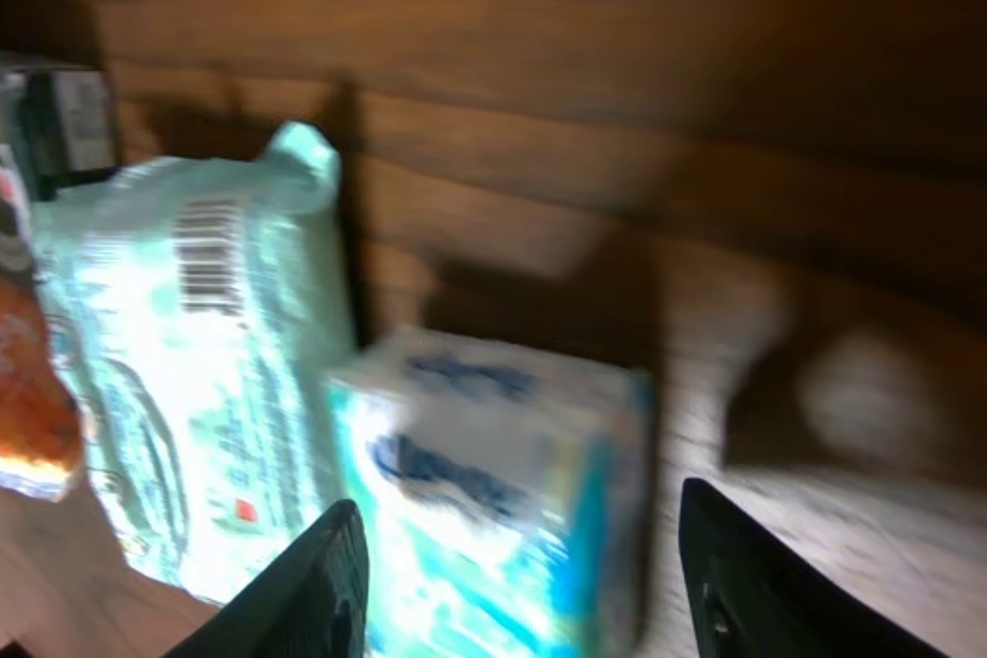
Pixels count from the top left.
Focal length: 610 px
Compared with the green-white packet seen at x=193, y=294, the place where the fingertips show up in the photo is lower.
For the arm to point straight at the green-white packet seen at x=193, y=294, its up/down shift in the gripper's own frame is 2.7 cm up.
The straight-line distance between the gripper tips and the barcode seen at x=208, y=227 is 7.9 cm.
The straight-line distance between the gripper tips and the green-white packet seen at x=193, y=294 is 7.5 cm.
